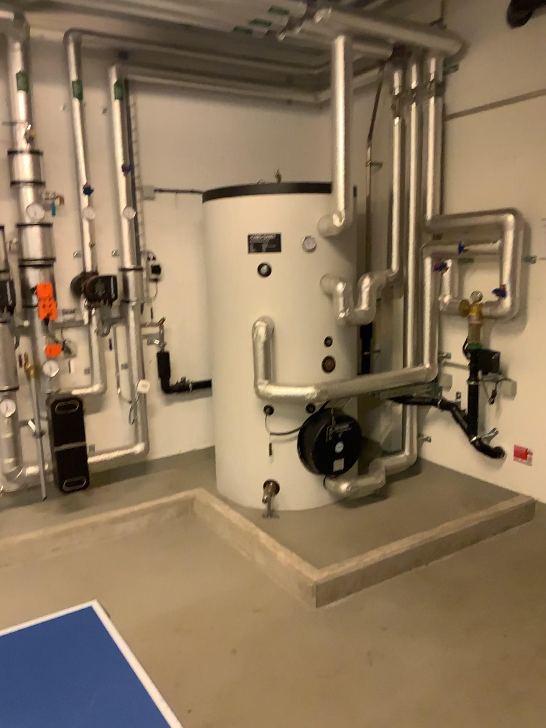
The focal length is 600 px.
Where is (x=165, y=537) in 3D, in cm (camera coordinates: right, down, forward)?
(-60, 102, 341)

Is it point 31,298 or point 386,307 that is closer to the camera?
point 31,298

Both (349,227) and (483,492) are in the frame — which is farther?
(349,227)

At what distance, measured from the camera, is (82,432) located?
3773mm

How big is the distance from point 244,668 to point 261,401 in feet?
5.29

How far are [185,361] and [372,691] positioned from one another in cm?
280

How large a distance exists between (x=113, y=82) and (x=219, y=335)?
1.77 metres

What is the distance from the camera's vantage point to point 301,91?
186 inches

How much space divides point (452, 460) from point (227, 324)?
174 cm

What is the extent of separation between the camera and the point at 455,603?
2.73 m

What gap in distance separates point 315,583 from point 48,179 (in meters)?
2.86

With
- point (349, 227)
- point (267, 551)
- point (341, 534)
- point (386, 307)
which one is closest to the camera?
point (267, 551)

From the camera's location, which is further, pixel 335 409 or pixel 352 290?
pixel 335 409

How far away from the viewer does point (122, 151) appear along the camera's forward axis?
4.00 metres

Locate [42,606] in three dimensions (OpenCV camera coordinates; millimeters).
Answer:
(-1061, 1156, 2799)

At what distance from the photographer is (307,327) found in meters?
3.58

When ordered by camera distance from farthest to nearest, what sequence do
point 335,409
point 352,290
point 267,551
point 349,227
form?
point 349,227, point 335,409, point 352,290, point 267,551

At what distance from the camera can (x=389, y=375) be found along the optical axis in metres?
3.70

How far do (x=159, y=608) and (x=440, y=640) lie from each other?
1231 millimetres

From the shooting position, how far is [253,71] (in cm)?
443

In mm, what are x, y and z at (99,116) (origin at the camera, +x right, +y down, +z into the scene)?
(-1110, -1542, 3896)

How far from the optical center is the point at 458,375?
3.93m

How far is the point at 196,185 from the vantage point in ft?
14.2
